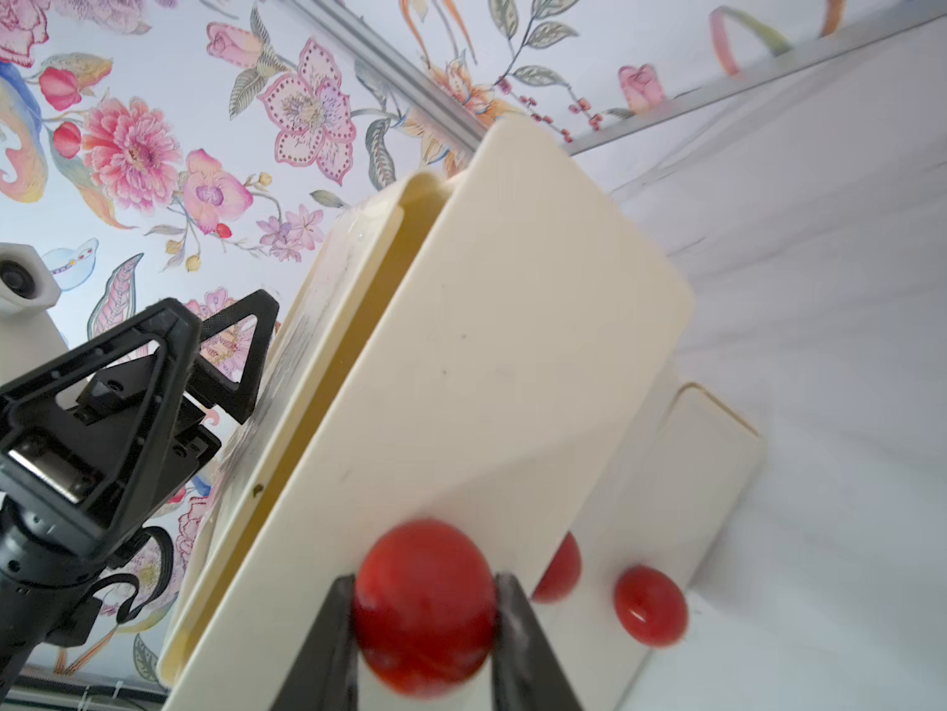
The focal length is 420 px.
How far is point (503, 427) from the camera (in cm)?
10.6
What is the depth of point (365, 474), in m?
0.10
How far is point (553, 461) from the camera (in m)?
0.11
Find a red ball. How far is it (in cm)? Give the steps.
Position in the image: (425, 602)
Endpoints: (353, 608), (496, 608)
Apparent span = 496 - 353 = 143 px
Real span ~ 2.7 cm
Depth = focal length * real span / apparent span = 420 * 2.7 / 143 = 7.9 cm
